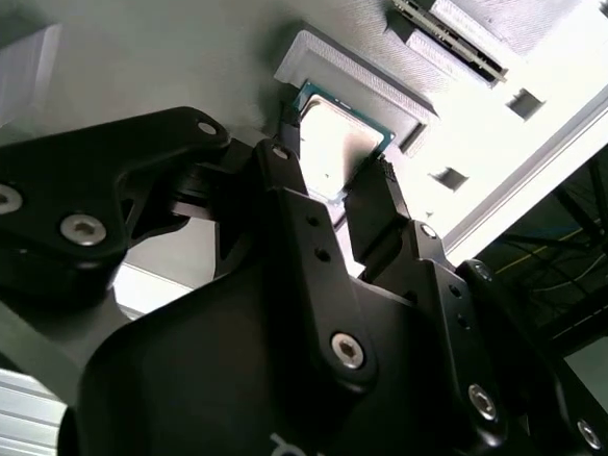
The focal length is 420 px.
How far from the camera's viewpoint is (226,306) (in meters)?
0.07

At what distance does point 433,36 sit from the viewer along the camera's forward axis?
4.61 inches

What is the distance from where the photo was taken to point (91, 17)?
132mm

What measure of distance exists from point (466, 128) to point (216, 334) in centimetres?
13.8

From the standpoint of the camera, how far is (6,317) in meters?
0.06

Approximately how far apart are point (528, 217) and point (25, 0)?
128.9 centimetres

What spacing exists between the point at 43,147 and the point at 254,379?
59 millimetres

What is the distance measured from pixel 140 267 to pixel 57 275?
0.14 m

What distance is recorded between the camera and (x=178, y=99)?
149 mm

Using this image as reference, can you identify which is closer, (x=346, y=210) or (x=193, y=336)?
(x=193, y=336)

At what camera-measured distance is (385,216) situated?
0.446 ft

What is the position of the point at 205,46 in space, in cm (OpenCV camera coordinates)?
(-3.3, -6.1, 13.8)

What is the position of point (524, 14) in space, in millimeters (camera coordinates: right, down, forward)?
(71, -69, 133)

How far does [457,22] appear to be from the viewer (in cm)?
11.3

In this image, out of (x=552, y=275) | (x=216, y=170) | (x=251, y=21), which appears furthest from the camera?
(x=552, y=275)

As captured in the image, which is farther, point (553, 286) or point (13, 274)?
point (553, 286)

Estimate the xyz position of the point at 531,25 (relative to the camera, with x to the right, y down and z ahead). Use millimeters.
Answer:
(75, -66, 135)

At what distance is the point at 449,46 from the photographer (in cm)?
11.8

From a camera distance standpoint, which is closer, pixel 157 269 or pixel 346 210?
pixel 346 210

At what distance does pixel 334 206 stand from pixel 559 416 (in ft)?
0.34

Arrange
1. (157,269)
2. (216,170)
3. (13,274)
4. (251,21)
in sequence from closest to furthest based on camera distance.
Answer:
(13,274)
(216,170)
(251,21)
(157,269)

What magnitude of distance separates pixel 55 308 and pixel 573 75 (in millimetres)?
180

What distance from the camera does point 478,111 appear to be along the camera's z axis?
0.16 meters
